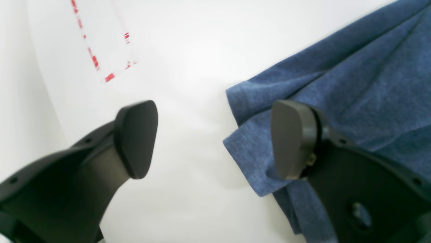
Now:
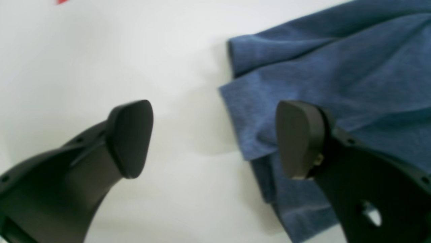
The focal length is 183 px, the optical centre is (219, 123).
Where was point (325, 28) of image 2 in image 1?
[312, 63]
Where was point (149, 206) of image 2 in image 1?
[187, 236]
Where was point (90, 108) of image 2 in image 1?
hidden
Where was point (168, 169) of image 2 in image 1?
[198, 203]
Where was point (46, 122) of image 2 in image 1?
hidden
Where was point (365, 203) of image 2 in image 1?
on the gripper
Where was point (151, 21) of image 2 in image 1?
[169, 84]
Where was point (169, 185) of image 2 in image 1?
[201, 217]
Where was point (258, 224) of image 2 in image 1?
out of view
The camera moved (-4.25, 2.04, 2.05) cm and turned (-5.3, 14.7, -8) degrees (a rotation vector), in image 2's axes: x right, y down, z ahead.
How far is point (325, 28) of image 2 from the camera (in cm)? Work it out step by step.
Same point in image 1: (312, 63)
Lens distortion: small
Corrected for the turn = (312, 63) rotated by (5.3, -14.7, 8) degrees = (268, 60)
Shift in x = 268 - 325 = -57 px
Pixels from centre = 268 - 219 = 49 px
Depth = (focal length × move right - pixels from centre × move ahead) / shift = (183 × (-4.25) - 49 × 2.05) / (-57) = (-777.75 - 100.45) / (-57) = -878.2 / (-57) = 15.4 cm
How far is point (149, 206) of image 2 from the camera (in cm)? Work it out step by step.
Same point in image 1: (187, 236)
Lens distortion: small
Corrected for the turn = (187, 236) rotated by (5.3, -14.7, 8) degrees = (123, 214)
Shift in x = 123 - 149 = -26 px
Pixels from centre = 123 - 219 = -96 px
Depth = (focal length × move right - pixels from centre × move ahead) / shift = (183 × (-4.25) - (-96) × 2.05) / (-26) = (-777.75 - (-196.8)) / (-26) = -580.95 / (-26) = 22.3 cm
